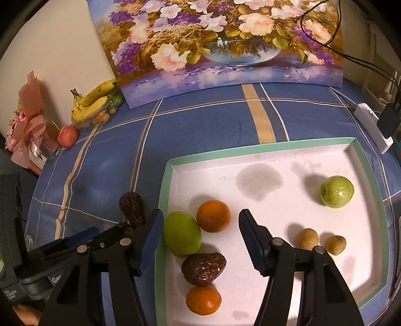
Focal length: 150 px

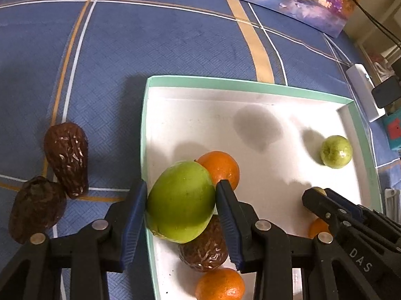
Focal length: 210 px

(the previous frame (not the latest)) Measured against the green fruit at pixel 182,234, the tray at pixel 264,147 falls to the right in the image.
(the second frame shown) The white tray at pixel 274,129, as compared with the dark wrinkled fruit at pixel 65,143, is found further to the right in the image.
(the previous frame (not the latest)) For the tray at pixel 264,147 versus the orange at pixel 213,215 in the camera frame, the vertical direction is up.
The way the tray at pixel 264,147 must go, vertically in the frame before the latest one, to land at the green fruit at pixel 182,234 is down.
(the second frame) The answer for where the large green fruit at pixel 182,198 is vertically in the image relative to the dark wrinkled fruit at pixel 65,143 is down.
